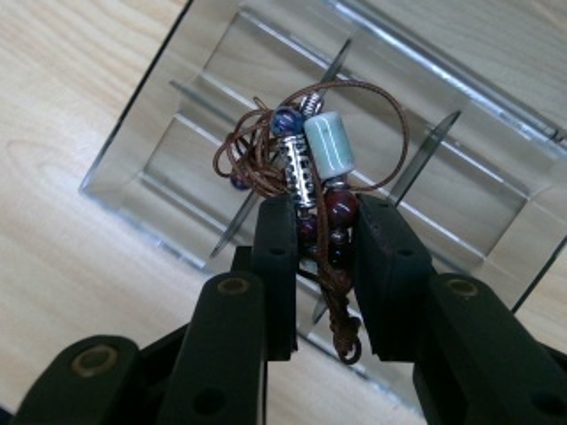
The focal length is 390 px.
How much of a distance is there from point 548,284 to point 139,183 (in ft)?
0.735

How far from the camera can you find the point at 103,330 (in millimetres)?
221

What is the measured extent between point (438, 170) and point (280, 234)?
0.140 m

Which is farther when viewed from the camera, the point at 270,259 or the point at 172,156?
the point at 172,156

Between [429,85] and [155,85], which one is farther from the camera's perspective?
[429,85]

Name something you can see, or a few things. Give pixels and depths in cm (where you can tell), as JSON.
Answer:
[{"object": "pale green bead", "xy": [328, 144], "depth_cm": 9.6}, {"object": "lid", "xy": [539, 73], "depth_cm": 18.9}, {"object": "clear box", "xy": [209, 115]}, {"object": "silver bead", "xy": [298, 169], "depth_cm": 10.0}]

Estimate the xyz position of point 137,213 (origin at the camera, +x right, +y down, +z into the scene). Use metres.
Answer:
(-0.080, 0.000, 0.213)

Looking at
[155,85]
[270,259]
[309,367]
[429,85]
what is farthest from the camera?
[309,367]

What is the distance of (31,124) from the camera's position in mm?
214

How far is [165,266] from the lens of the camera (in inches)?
8.45

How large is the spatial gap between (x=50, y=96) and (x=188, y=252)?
114mm

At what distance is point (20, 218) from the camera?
22.0 centimetres

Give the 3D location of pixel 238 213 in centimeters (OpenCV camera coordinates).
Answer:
(-2.4, 0.0, 20.7)

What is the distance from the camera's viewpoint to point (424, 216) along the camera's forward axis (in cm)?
19.9

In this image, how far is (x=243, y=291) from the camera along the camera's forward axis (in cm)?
7.0

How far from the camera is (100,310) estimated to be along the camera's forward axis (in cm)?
22.0

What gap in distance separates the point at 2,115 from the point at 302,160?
20.1 cm

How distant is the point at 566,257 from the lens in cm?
19.5
